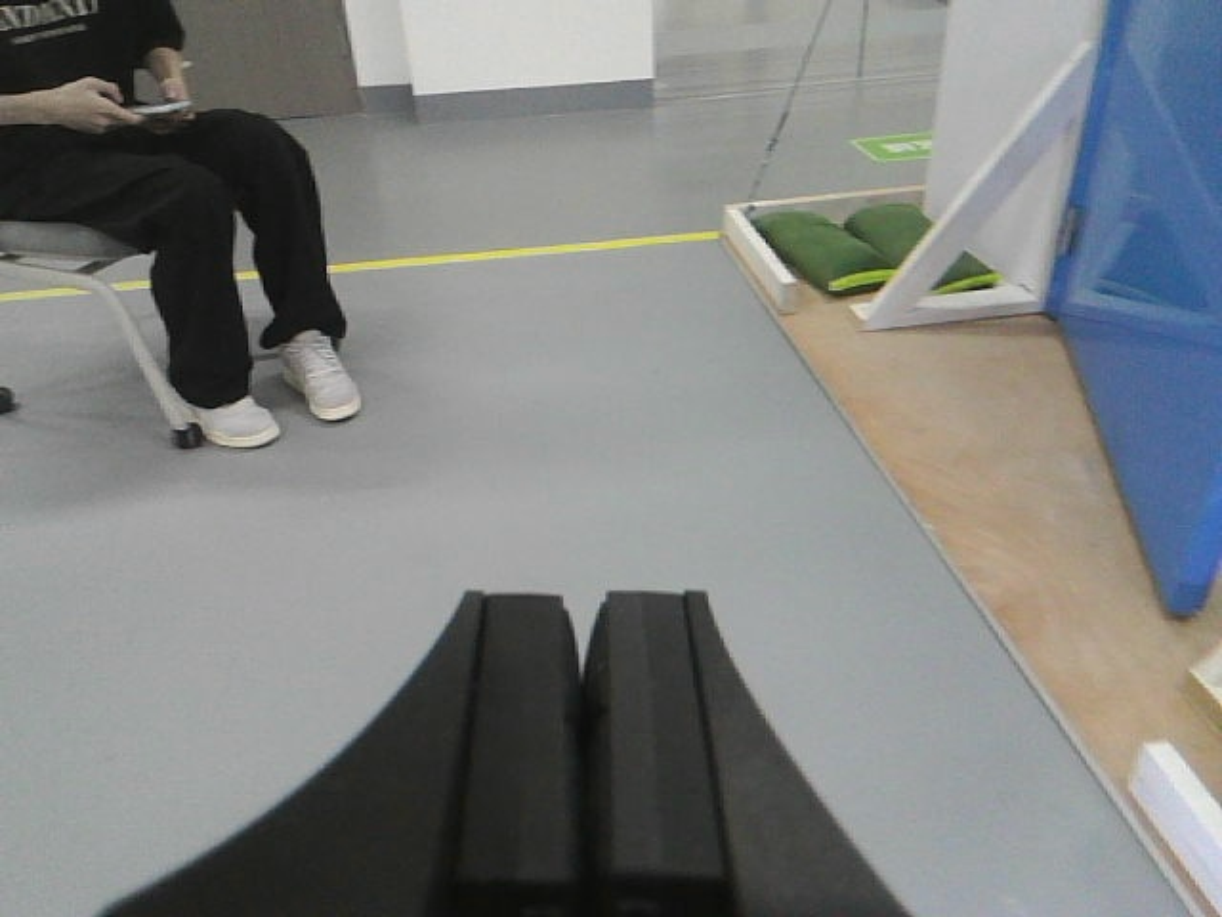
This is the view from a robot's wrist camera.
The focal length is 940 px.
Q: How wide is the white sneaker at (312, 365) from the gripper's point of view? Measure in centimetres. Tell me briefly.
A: roughly 9.9 cm
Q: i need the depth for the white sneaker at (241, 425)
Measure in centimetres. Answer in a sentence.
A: It's roughly 182.9 cm from the lens.
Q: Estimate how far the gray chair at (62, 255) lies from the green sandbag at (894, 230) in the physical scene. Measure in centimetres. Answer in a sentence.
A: I'd say 183.5 cm.
